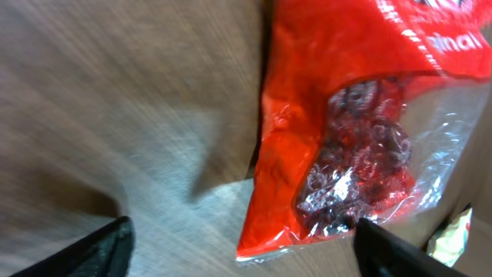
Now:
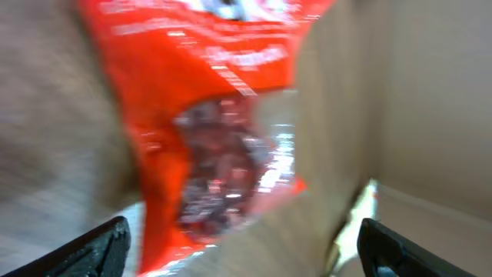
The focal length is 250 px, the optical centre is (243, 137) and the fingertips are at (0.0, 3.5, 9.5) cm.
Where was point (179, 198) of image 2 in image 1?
[301, 182]
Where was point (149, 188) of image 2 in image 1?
[266, 164]
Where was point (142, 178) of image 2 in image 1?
[261, 153]
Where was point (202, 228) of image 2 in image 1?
[315, 220]
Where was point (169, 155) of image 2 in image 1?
[295, 136]
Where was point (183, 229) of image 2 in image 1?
[297, 216]
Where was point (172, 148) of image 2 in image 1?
[303, 128]
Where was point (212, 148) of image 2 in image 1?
[353, 136]
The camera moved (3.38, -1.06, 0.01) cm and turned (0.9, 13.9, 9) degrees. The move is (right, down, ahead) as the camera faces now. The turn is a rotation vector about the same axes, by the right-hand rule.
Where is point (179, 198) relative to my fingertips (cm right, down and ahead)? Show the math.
In image 1: (301, 182)
Lens distortion: small
Corrected for the turn = (301, 182) rotated by (-0.9, -13.9, -9) degrees = (246, 180)
Shift in x = 246 − 179 = 67 px
Pixels from centre = 246 − 243 = 3 px
Depth = (focal length × move right − pixels from centre × move ahead) ÷ shift = (250 × 3.38 − 3 × 0.01) ÷ 67 = (845 − 0.03) ÷ 67 = 844.97 ÷ 67 = 12.6 cm
Right of the camera = (x − centre x) × depth ÷ focal length = (179 − 243) × 12.6 ÷ 250 = -3.2 cm
Down from the camera = (y − centre y) × depth ÷ focal length = (198 − 137) × 12.6 ÷ 250 = 3.1 cm
From the fingertips = (right, down, depth) − fingertips = (-3.2, 3.1, 12.6) − (0.0, 3.5, 9.5) = (-3.2, -0.4, 3.1) cm
Is that point where the fingertips would close? no
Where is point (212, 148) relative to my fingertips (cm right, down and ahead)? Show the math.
In image 1: (353, 136)
Lens distortion: small
Corrected for the turn = (353, 136) rotated by (-0.9, -13.9, -9) degrees = (286, 128)
Shift in x = 286 − 212 = 74 px
Pixels from centre = 286 − 243 = 43 px
Depth = (focal length × move right − pixels from centre × move ahead) ÷ shift = (250 × 3.38 − 43 × 0.01) ÷ 74 = (845 − 0.43) ÷ 74 = 844.57 ÷ 74 = 11.4 cm
Right of the camera = (x − centre x) × depth ÷ focal length = (212 − 243) × 11.4 ÷ 250 = -1.4 cm
Down from the camera = (y − centre y) × depth ÷ focal length = (148 − 137) × 11.4 ÷ 250 = 0.5 cm
From the fingertips = (right, down, depth) − fingertips = (-1.4, 0.5, 11.4) − (0.0, 3.5, 9.5) = (-1.4, -3.0, 1.9) cm
Is that point where the fingertips would close? no
